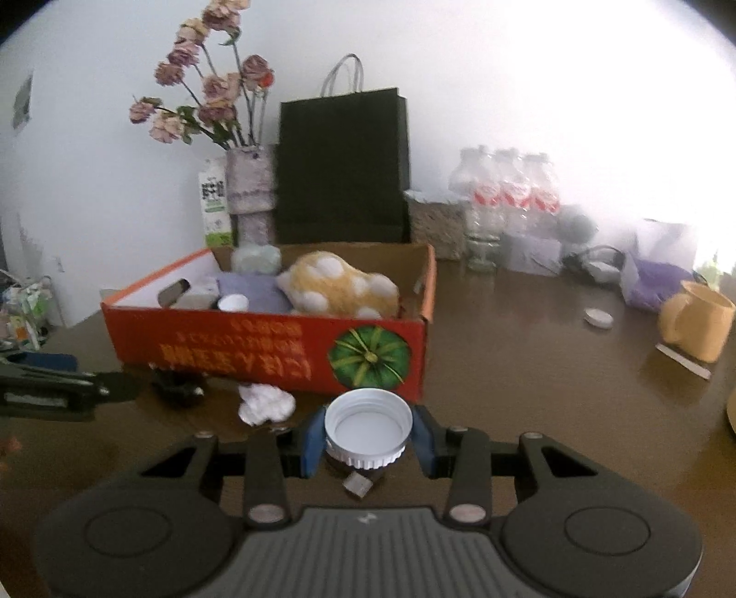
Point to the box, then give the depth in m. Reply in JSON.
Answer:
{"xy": [258, 350], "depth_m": 0.259}

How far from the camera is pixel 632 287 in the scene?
1.370ft

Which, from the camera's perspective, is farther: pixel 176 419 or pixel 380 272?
pixel 380 272

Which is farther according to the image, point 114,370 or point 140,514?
point 114,370

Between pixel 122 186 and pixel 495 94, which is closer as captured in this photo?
pixel 495 94

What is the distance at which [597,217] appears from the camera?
589 millimetres

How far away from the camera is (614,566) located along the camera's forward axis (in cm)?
3.4

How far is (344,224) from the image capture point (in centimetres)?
63.5

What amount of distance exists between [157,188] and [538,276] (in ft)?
3.43

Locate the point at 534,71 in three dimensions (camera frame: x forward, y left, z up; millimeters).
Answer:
(488, -340, 536)

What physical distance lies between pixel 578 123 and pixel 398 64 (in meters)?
0.40

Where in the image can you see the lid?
[368, 430]

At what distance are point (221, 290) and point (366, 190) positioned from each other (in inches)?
14.42

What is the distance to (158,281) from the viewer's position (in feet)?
1.20

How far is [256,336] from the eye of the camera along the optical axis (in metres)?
0.25

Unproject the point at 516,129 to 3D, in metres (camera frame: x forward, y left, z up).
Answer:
(0.562, -0.302, 0.413)

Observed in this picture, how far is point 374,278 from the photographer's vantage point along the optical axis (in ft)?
1.02

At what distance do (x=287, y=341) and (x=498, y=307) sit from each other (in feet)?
0.97

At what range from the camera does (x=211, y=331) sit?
0.851ft
